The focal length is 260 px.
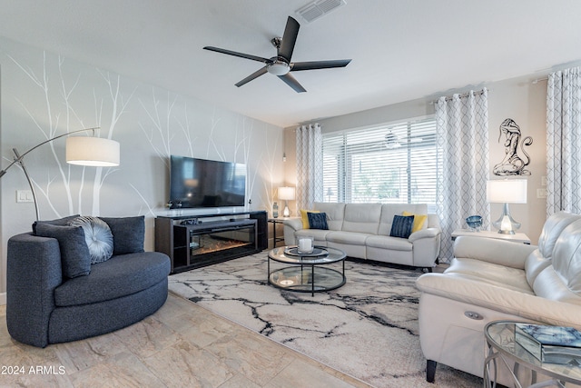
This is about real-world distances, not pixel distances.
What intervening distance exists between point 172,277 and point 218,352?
73.4 inches

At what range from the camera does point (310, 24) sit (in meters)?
2.37

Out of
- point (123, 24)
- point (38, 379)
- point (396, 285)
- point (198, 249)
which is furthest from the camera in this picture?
point (198, 249)

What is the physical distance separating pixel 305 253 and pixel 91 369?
1.92 m

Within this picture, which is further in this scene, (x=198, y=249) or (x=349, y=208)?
(x=349, y=208)

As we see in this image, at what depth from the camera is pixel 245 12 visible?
2.21 metres

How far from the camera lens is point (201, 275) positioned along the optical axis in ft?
11.1

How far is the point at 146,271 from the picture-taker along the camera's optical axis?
2.18 metres

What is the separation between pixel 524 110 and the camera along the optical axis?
3512 millimetres

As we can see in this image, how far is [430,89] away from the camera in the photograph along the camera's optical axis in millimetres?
3895

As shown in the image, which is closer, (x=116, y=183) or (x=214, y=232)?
(x=116, y=183)

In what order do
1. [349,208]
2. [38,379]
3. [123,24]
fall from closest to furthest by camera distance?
[38,379], [123,24], [349,208]

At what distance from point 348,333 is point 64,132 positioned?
11.7 feet

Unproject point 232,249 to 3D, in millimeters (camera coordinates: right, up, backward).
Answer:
(-964, -926, -4395)

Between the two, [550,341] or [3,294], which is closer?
[550,341]

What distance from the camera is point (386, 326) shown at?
6.84ft

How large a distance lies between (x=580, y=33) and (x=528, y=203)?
198 centimetres

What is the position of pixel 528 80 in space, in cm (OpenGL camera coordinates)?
(314, 149, -346)

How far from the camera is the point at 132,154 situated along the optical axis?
3496mm

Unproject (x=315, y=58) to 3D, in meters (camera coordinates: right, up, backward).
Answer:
(0.28, 1.52, -2.96)

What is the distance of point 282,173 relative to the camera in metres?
5.91

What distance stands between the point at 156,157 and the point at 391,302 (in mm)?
3500

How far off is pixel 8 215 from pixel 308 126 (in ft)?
15.1
